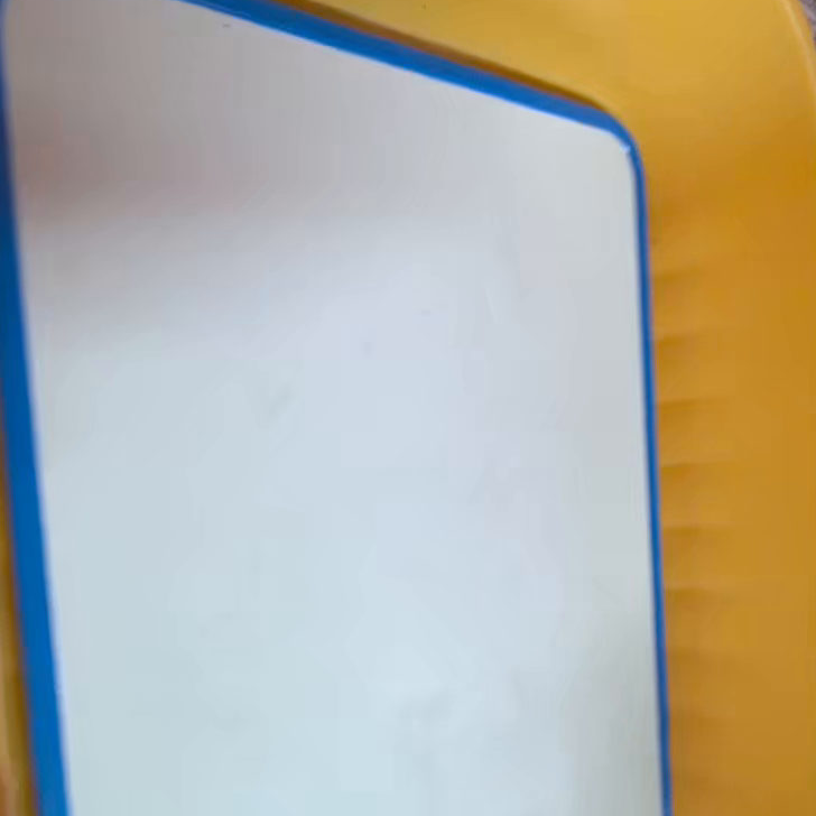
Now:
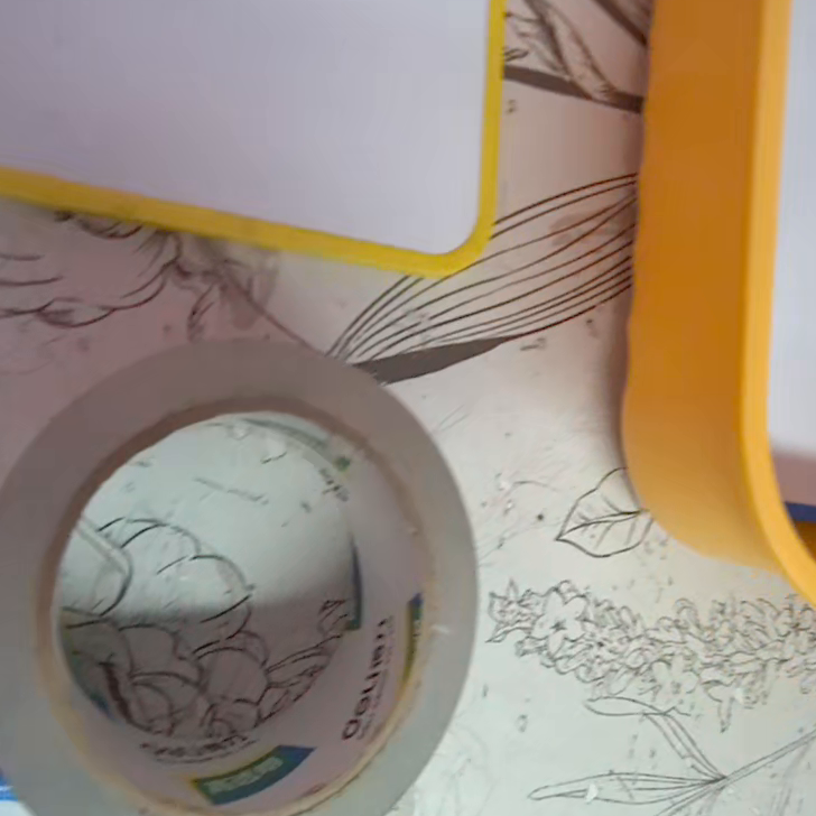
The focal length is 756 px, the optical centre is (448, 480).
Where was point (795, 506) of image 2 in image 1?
out of view
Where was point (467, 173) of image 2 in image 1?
out of view
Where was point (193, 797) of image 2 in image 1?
out of view
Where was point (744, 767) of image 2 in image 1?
out of view
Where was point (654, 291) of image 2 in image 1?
out of view
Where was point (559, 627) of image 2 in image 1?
out of view
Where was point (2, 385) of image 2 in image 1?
out of view
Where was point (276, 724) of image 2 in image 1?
out of view
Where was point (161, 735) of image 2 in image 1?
out of view
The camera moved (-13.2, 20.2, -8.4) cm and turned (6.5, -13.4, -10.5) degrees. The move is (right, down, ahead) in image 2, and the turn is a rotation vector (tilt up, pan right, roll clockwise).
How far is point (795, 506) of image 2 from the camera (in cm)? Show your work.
Match in image 1: out of view, so can't triangulate
Depth by eye ≈ 27.3 cm
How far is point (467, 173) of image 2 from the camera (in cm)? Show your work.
Match in image 1: out of view, so can't triangulate
Depth by eye ≈ 22.5 cm
